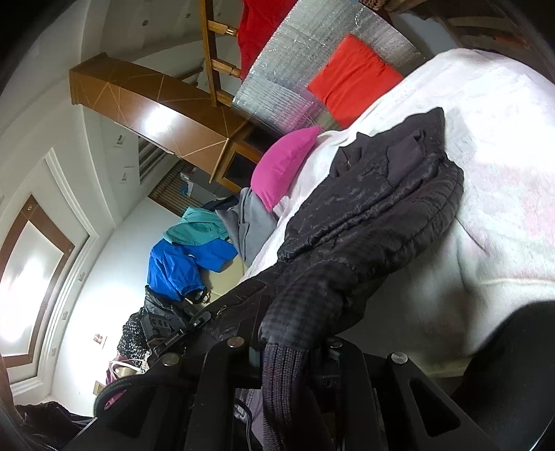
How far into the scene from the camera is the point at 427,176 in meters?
0.218

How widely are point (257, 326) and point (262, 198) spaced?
81.9 centimetres

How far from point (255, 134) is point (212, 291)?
979 mm

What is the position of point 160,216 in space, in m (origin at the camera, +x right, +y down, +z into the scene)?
(-2.716, -0.632, 4.186)

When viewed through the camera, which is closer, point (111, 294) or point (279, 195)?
point (279, 195)

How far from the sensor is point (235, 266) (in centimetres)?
104.4

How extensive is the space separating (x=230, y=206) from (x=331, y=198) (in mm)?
975

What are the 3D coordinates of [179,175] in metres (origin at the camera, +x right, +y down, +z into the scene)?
(-2.517, -1.705, 4.654)

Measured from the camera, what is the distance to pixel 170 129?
1.145 m

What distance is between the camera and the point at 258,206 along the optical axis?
3.439 feet

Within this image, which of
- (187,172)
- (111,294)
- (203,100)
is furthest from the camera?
(187,172)

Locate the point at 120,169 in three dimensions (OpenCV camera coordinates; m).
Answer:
(-2.826, -1.319, 2.776)

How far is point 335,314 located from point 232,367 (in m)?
0.052

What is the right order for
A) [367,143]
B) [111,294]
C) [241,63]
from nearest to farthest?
[367,143], [241,63], [111,294]

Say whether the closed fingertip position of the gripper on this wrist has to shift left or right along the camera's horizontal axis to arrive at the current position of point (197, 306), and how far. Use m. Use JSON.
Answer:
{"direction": "left", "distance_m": 0.397}

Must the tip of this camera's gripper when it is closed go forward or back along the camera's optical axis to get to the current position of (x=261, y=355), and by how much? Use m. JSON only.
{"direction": "back", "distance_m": 0.052}

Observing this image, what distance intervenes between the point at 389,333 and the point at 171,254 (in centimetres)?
103.6

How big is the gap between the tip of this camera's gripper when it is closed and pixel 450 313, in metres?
0.177

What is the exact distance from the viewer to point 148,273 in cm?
104.5

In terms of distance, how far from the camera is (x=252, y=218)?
1061mm

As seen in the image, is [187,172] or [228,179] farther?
[187,172]

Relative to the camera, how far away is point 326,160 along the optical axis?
76.8 cm

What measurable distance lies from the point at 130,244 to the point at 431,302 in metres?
4.754

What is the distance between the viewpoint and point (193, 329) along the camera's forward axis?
1.239ft

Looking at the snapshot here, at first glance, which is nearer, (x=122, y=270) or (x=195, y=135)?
(x=195, y=135)

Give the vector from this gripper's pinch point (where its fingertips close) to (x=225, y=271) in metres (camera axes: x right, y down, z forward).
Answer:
(-0.276, 0.094, 0.891)

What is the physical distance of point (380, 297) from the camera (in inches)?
9.64
